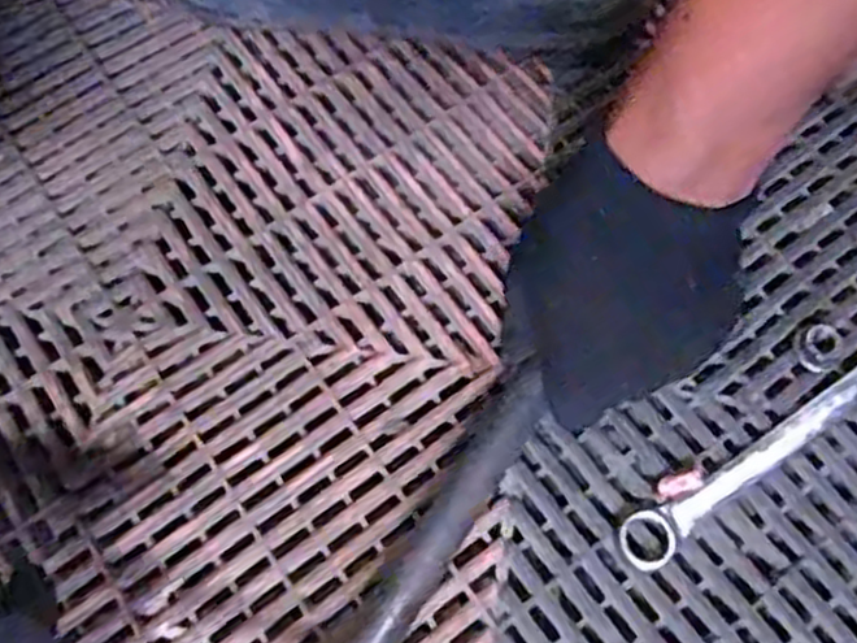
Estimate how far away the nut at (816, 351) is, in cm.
46.5
